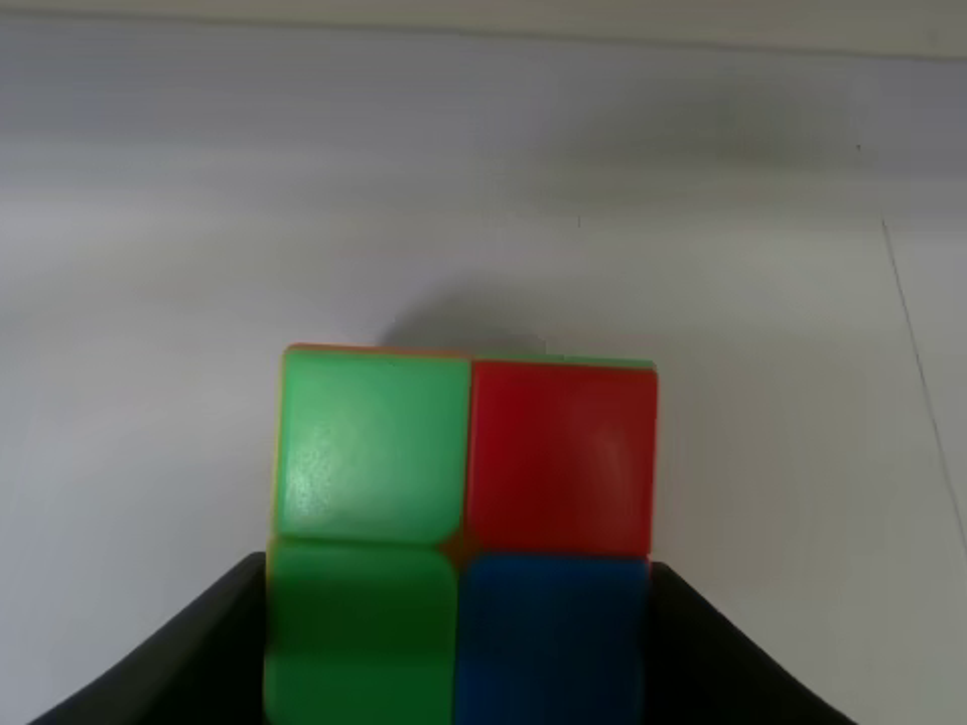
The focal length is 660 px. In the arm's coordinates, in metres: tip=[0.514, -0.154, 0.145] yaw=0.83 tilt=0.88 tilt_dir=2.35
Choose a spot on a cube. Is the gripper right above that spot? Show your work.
Cube: pixel (460, 526)
Where the gripper would land: (458, 571)
Error right in the picture: about -0.001 m
Error up in the picture: about 0.004 m
Picture right, in the arm's axes = (cos(yaw), sin(yaw)) = (cos(0.83), sin(0.83)) = (0.675, 0.738)
Picture up, in the arm's axes = (-sin(yaw), cos(yaw)) = (-0.738, 0.675)
Move = error right * picture right + error up * picture up = -0.001 * (0.675, 0.738) + 0.004 * (-0.738, 0.675) = (-0.004, 0.002) m
New position = tip + move = (0.514, -0.154) + (-0.004, 0.002) = (0.510, -0.152) m
Distance to move = sqrt((-0.004)^2 + 0.002^2) = 0.004 m
Lined up (within 0.02 m)? 0.004 < 0.02, so yes
